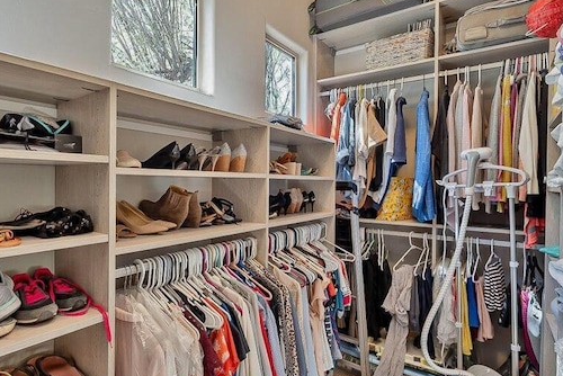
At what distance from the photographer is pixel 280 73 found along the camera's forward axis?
2670mm

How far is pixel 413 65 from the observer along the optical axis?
2.43 m

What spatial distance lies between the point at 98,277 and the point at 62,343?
1.21 ft

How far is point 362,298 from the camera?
7.93ft

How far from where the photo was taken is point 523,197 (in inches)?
78.7

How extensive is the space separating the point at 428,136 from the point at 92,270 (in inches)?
84.0

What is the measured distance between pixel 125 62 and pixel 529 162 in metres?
2.18

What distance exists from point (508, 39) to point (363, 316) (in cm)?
198

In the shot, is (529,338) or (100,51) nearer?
(100,51)

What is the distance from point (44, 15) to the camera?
1.12 m

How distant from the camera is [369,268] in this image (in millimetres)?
2596

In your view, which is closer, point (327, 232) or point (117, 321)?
point (117, 321)

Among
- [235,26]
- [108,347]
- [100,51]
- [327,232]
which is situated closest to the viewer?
[108,347]

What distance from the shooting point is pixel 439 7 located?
2.36 m

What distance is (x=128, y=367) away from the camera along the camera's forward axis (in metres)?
1.12

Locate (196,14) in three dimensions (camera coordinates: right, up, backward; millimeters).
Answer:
(-486, 988, -1837)

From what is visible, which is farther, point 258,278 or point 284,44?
point 284,44

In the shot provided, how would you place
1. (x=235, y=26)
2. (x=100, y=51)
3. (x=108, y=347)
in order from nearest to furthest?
(x=108, y=347)
(x=100, y=51)
(x=235, y=26)

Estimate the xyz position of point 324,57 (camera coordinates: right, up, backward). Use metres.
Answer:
(0.37, 1.15, -2.97)

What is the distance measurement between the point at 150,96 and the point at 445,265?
6.99ft

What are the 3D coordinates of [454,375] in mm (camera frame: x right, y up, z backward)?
(1031, -1131, -2150)

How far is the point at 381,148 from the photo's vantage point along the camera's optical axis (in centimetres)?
254

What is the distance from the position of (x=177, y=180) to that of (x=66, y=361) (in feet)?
2.91
